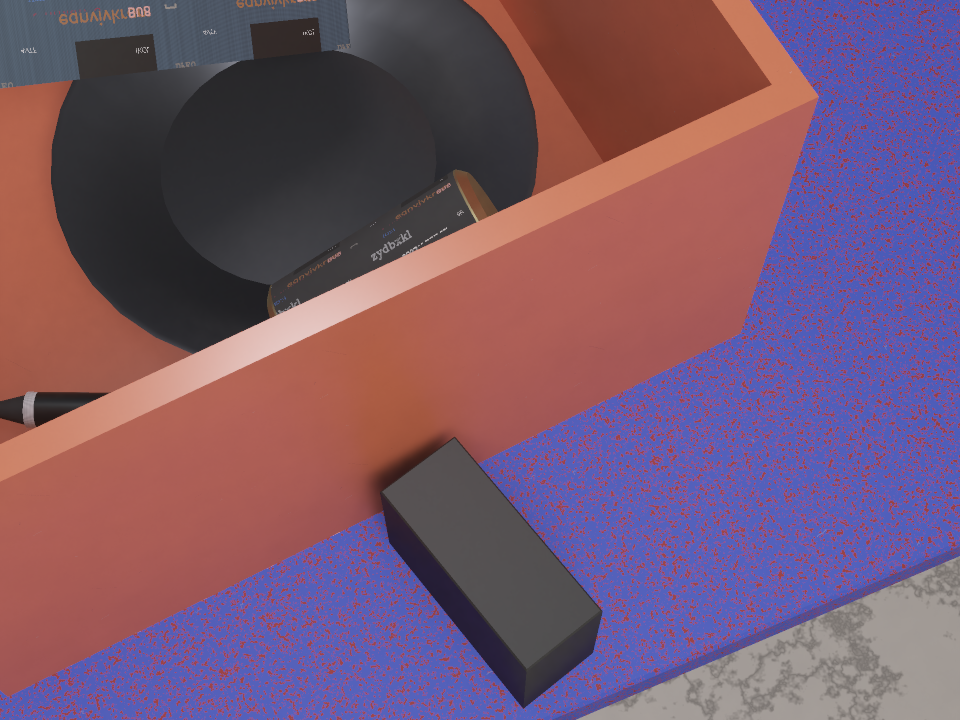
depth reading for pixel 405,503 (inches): 28.6
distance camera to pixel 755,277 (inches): 30.8
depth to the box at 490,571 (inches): 28.1
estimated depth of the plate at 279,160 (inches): 34.5
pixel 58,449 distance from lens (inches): 23.0
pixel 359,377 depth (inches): 25.8
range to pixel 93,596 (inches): 28.1
